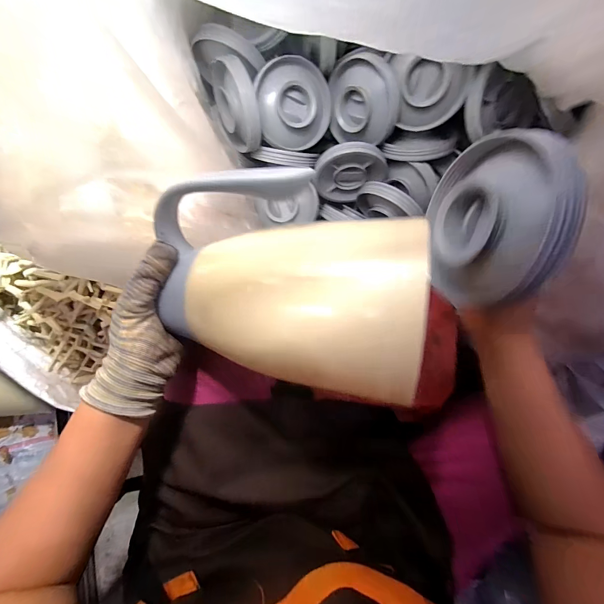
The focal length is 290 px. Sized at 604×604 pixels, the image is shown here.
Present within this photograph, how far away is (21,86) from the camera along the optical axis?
23.7 centimetres

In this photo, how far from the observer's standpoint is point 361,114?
0.51m

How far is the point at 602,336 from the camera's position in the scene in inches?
11.09

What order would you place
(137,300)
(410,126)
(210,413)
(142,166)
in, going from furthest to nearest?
1. (410,126)
2. (142,166)
3. (210,413)
4. (137,300)

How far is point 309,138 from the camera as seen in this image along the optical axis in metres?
0.54

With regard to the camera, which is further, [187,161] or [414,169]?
[414,169]

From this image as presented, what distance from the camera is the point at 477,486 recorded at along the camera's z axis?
388 mm

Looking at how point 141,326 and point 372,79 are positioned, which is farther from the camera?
point 372,79

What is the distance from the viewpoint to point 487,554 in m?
0.36

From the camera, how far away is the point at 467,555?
368 mm

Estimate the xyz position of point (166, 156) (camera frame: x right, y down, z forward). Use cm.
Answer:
(-18.6, -20.0, 40.2)

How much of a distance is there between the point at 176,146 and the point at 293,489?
1.574 feet

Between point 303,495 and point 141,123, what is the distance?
1.637ft

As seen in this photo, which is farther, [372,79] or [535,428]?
[372,79]

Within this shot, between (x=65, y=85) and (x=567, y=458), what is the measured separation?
577 mm

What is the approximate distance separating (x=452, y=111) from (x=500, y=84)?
0.07 m

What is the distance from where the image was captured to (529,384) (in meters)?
0.25

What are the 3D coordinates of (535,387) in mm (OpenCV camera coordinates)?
(205, 75, 256)

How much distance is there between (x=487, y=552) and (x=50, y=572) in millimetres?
459

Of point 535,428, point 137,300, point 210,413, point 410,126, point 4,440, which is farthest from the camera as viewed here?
point 4,440

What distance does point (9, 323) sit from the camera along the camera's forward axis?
39.8 cm

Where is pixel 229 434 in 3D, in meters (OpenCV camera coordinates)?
(-0.085, 0.156, 0.344)
